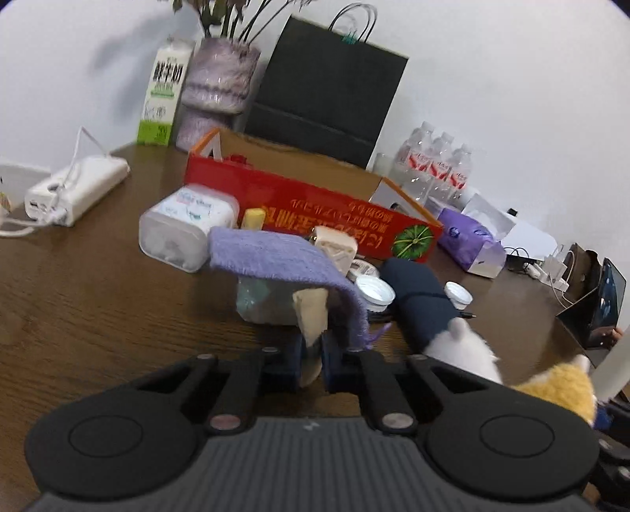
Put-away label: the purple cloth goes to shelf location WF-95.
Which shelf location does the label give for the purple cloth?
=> The label gives shelf location WF-95.
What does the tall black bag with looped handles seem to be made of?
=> It seems to be made of stiff paper or card.
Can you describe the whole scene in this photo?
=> A dark wooden table against a white wall is cluttered with everyday things, including a red cardboard box, a vase of plants, a black bag, a carton, water bottles and a white power strip. In the foreground, a black gripper reaches in from the bottom of the view, near a purple cloth and a clear plastic container.
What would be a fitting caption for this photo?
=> A black gripper reaches over a cluttered wooden table.
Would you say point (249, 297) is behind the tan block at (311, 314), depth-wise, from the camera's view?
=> Yes.
